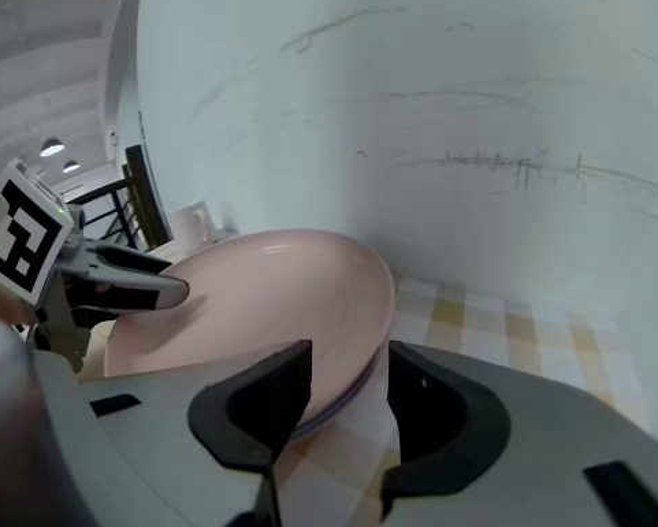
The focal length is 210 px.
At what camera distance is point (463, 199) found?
0.161 m

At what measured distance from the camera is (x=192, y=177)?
46.9cm

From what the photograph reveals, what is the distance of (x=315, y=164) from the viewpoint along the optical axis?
0.238 meters

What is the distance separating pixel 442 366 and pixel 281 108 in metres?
0.307

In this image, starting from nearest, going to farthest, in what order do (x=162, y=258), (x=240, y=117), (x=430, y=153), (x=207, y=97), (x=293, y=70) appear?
(x=430, y=153), (x=293, y=70), (x=240, y=117), (x=207, y=97), (x=162, y=258)

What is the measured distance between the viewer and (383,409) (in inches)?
4.83

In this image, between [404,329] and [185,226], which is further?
[185,226]

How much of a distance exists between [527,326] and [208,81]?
591mm

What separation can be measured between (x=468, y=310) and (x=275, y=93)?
0.343m

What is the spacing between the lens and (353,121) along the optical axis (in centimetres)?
18.4

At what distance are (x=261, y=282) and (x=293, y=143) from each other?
17.9 centimetres

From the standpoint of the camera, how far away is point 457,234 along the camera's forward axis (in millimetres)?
180

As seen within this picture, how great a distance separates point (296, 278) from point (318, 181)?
129 mm

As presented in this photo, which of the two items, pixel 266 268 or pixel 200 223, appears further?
pixel 200 223

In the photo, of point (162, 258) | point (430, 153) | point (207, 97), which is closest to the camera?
point (430, 153)

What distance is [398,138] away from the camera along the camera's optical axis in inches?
6.63

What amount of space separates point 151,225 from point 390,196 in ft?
7.529

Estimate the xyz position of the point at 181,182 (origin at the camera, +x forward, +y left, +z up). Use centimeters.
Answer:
(53.5, 45.7, 23.6)

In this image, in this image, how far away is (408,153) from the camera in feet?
0.560

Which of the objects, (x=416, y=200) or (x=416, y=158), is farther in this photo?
(x=416, y=200)

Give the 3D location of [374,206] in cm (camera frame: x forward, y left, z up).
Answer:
(21.9, -5.0, 6.3)

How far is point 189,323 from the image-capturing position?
0.176 metres

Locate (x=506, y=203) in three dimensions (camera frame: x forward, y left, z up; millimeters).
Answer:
(139, -154, 49)
